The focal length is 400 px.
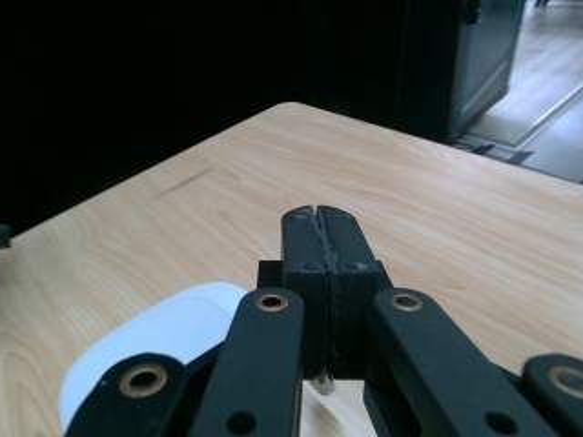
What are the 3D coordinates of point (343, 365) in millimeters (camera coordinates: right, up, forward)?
(11, -30, 82)

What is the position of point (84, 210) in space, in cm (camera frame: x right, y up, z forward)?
(-24.8, 1.0, 46.8)

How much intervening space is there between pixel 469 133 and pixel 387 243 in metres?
1.576

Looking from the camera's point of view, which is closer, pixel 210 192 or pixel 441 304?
pixel 441 304

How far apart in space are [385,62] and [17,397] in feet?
4.259

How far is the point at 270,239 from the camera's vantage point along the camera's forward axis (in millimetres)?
380

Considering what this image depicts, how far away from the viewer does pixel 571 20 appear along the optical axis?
2669mm

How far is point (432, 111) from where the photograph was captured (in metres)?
1.435

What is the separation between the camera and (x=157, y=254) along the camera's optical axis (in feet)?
1.271

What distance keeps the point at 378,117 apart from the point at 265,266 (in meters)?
1.417

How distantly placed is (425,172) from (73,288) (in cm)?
37.4

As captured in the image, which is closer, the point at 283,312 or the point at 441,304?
the point at 283,312

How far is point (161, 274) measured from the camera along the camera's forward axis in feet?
1.193

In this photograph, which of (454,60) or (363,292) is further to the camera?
(454,60)

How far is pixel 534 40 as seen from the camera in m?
2.468

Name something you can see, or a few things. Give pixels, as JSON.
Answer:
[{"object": "white lid", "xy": [172, 335]}]

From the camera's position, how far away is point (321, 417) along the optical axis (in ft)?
0.798

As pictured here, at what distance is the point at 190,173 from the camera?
0.500 meters
